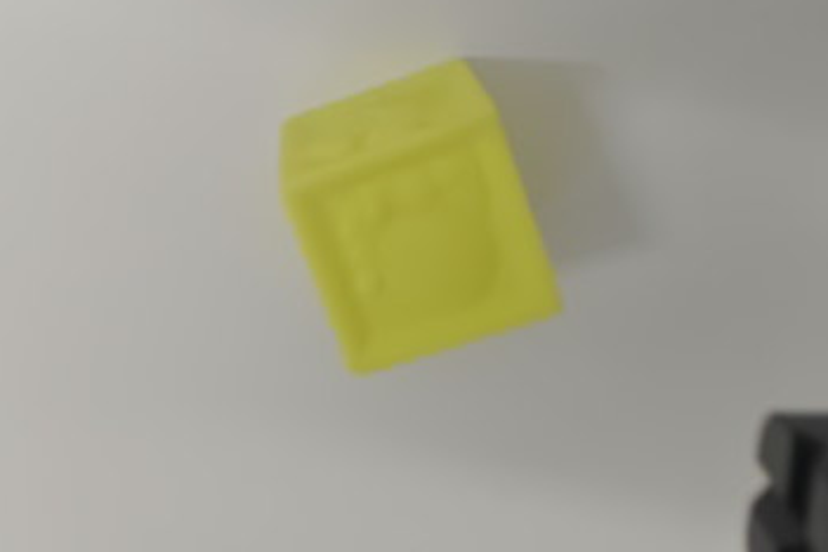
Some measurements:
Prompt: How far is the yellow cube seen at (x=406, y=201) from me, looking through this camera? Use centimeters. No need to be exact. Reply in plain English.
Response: Close to 28 centimeters.

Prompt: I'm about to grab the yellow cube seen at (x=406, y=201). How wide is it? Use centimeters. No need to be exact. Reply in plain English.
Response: Looks like 5 centimeters.

